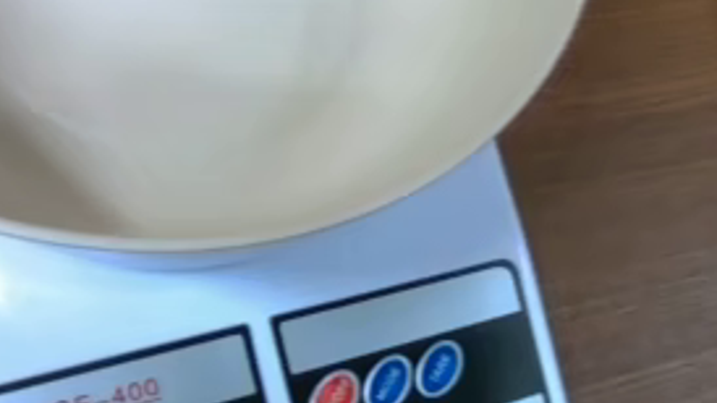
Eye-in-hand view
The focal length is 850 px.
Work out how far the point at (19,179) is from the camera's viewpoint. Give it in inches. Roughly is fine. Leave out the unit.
7
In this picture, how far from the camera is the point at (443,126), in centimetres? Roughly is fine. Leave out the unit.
17
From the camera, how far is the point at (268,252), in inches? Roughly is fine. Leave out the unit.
9
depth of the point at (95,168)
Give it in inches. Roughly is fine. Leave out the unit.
8
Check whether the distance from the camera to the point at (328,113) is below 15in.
yes
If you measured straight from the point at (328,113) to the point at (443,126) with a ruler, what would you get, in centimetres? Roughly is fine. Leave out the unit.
5
